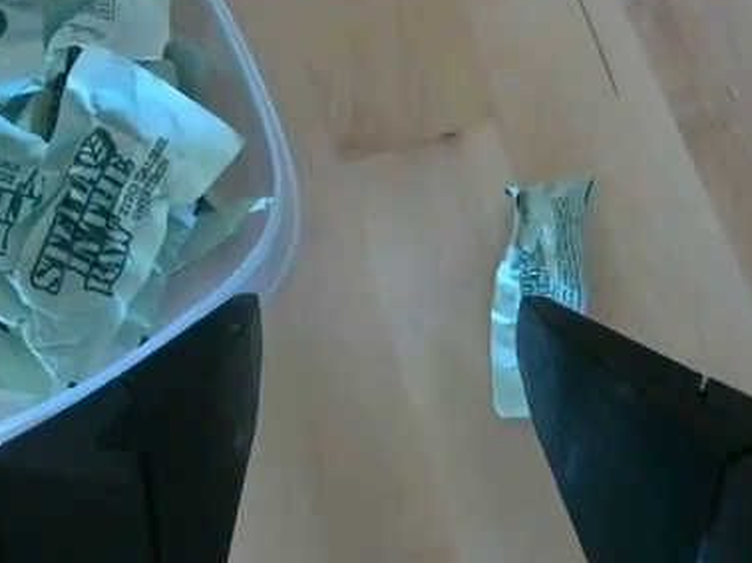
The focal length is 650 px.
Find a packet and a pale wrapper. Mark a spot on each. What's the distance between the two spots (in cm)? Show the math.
Packet: pixel (542, 263), depth ≈ 15.0 cm
Pale wrapper: pixel (144, 148), depth ≈ 12.1 cm
Offset across the image ≈ 8.7 cm
Depth offset = 15.0 − 12.1 = 2.9 cm
Distance = √(offset across the image² + depth offset²) = √(8.7² + 2.9²) = 9.2 cm
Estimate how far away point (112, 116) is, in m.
0.119
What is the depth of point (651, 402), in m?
0.069
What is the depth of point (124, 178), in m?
0.120
